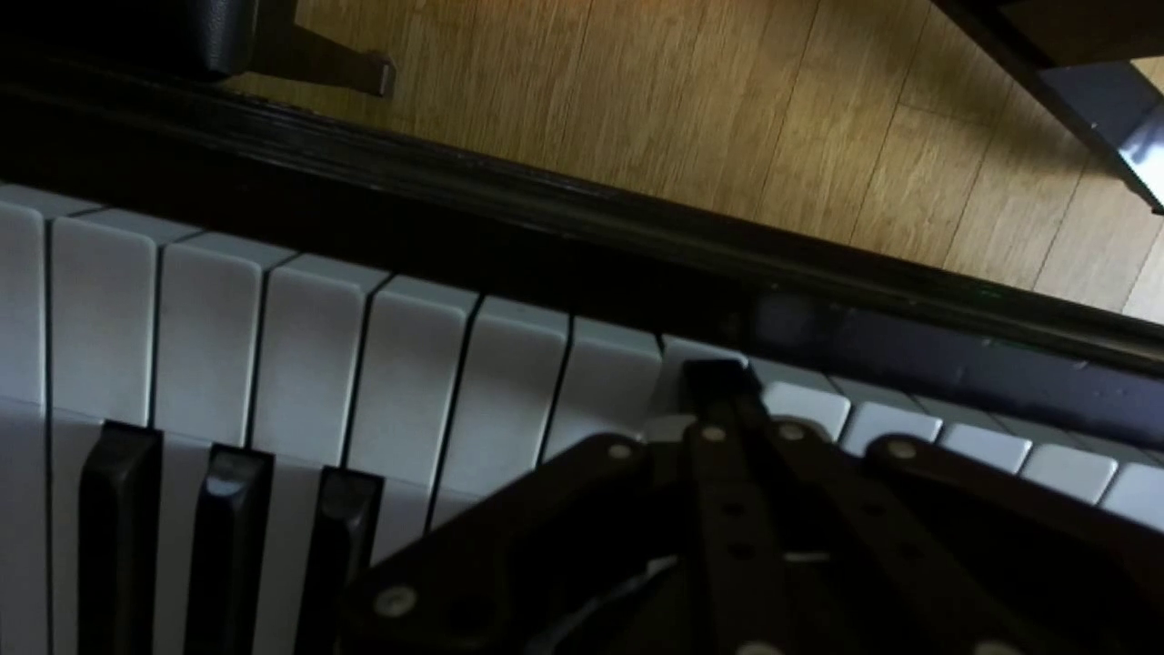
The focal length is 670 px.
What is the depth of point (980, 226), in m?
0.90
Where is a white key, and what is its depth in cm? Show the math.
Location: (519, 330)
Edge pixels: (455, 409), (544, 430)
Size in pixels = sqrt((544 - 455)^2 + (430 - 409)^2) = 91 px
Actual size ≈ 2.2 cm
Distance from the camera = focal length * actual size / size in pixels = 670 * 2.2 / 91 = 16.2 cm
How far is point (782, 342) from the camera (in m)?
0.18
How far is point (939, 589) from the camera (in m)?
0.08
